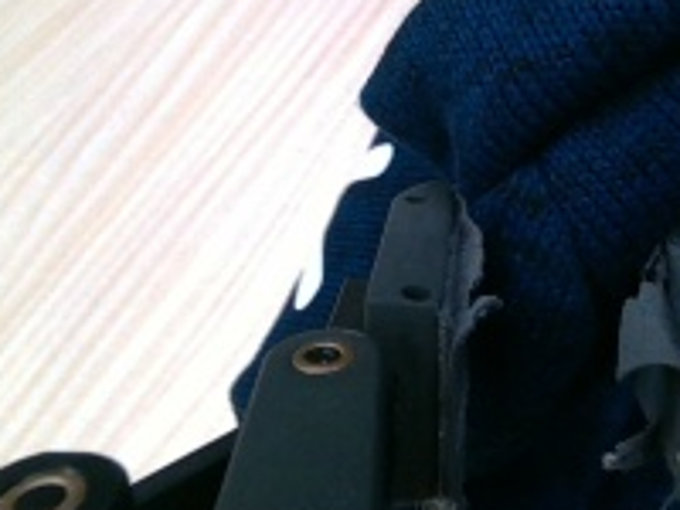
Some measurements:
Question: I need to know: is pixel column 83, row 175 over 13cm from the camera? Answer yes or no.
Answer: yes

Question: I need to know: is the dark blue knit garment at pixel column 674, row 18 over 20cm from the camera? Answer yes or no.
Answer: no

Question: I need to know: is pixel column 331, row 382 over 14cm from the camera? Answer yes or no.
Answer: no

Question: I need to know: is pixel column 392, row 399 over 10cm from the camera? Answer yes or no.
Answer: no

